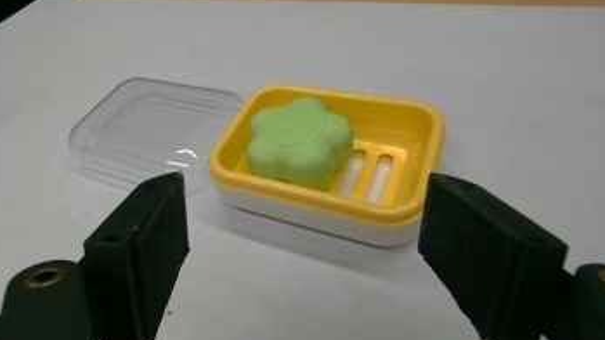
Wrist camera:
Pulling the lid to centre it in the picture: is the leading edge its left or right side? right
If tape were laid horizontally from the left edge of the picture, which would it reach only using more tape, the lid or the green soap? the green soap
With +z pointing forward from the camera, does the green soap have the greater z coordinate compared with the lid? no
